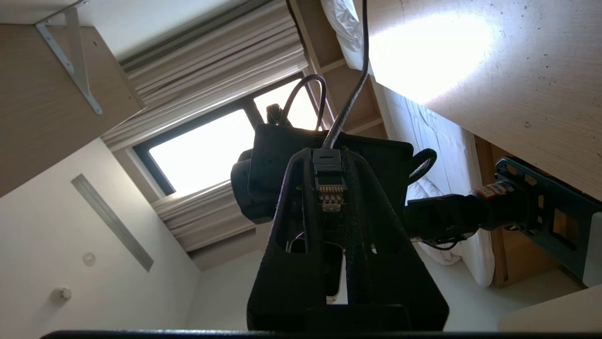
Say the depth of the spot at pixel (499, 190). Reply in plain English.
=> The z-distance from the camera to the spot at pixel (499, 190) is 62 cm.
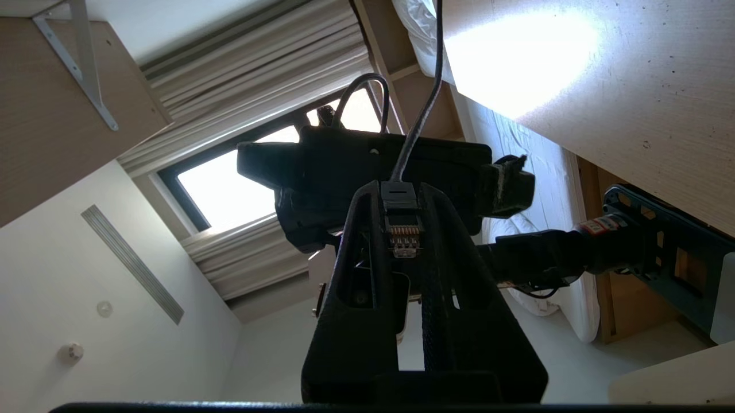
Say the depth of the spot at pixel (542, 268). Reply in plain English.
=> The z-distance from the camera to the spot at pixel (542, 268) is 64 cm.
